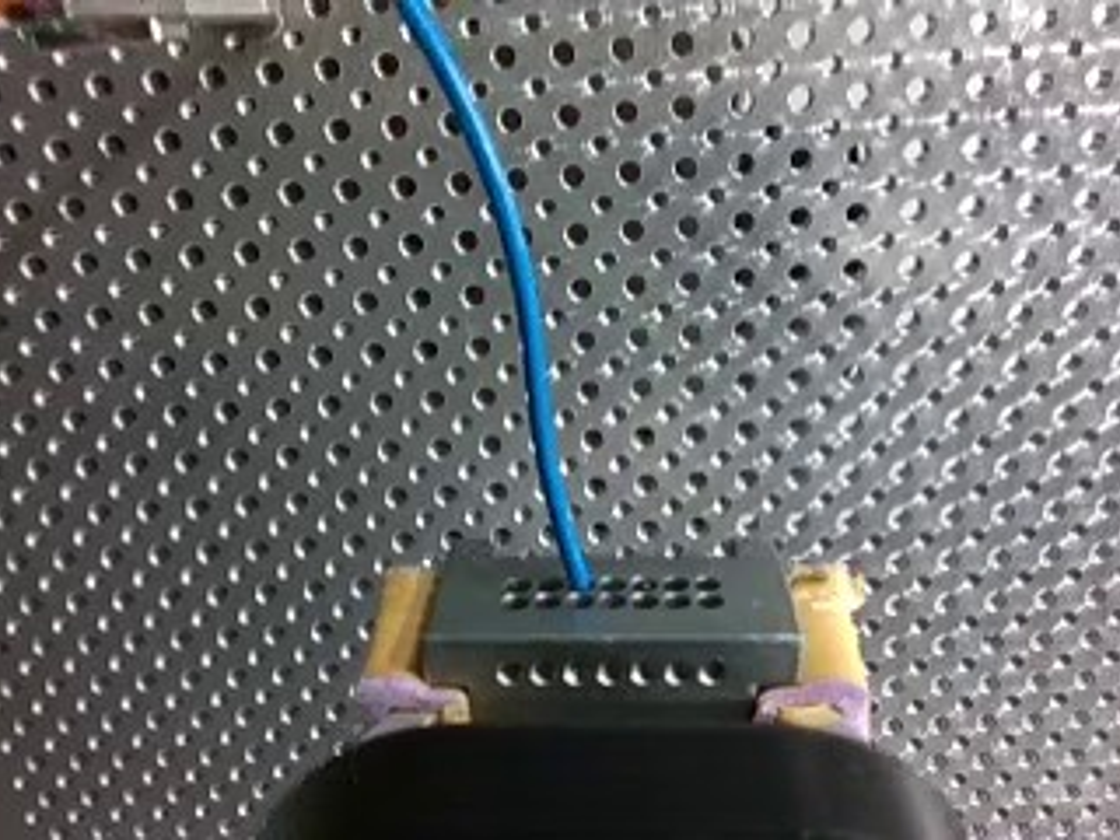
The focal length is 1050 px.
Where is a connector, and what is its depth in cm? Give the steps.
Position in the image: (610, 635)
Endpoints: (422, 629), (800, 643)
Size in the image = √((800 - 422)² + (643 - 629)²) = 378 px
Physical size ≈ 4.1 cm
Depth = focal length · physical size / size in the image = 1050 · 4.1 / 378 = 11.4 cm
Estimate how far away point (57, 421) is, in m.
0.41
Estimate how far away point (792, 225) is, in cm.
37.9
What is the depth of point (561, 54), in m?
0.36
